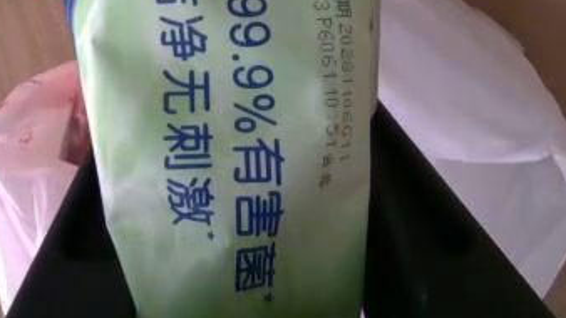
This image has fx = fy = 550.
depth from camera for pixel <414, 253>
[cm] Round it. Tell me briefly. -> 8 centimetres, roughly.
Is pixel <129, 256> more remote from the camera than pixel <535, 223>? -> no
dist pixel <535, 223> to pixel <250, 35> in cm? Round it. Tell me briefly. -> Straight line: 18 centimetres.
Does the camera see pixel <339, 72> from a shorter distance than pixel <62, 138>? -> yes
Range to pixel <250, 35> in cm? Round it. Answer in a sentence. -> It's 7 centimetres away.
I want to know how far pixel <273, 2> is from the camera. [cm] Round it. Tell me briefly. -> 7 centimetres from the camera.
